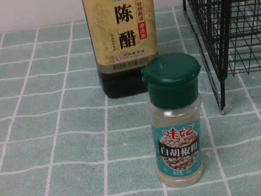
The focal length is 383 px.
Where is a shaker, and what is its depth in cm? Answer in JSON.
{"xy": [175, 121], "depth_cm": 25.9}
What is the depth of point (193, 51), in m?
0.46
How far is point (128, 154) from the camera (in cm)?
33.8
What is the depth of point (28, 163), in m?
0.34
